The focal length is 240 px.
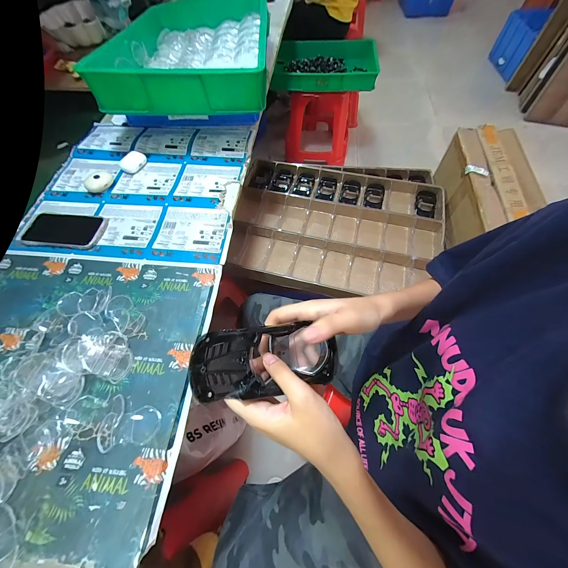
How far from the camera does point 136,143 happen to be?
61.5 cm

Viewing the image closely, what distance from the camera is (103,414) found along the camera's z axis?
1.117ft

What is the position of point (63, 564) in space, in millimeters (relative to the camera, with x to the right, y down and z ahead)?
(-251, 319, 275)

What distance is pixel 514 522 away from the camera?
176 millimetres

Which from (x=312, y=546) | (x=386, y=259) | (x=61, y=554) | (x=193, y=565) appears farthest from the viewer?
(x=386, y=259)

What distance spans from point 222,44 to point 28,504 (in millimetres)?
994

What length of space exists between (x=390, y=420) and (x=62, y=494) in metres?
0.45

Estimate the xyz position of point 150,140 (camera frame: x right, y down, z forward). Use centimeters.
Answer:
(-33.9, -36.3, 61.2)

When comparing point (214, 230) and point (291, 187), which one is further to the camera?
point (291, 187)

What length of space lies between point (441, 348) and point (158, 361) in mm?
392

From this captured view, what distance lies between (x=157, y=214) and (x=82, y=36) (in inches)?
27.88

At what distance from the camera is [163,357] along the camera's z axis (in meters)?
0.38

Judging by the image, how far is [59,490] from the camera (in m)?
0.30

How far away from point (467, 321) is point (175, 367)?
0.39 metres

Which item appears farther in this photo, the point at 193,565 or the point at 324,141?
the point at 324,141

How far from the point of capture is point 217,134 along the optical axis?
61.3cm

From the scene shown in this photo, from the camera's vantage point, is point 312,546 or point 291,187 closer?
point 312,546

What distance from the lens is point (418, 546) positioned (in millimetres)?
222

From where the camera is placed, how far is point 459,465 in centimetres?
22.1

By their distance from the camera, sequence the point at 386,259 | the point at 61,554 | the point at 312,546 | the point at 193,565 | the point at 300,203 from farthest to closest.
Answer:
the point at 300,203 → the point at 386,259 → the point at 193,565 → the point at 312,546 → the point at 61,554

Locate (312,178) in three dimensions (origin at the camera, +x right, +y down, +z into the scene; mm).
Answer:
(99, -373, 857)

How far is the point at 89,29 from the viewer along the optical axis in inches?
27.70

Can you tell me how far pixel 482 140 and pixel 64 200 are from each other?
1.16 m
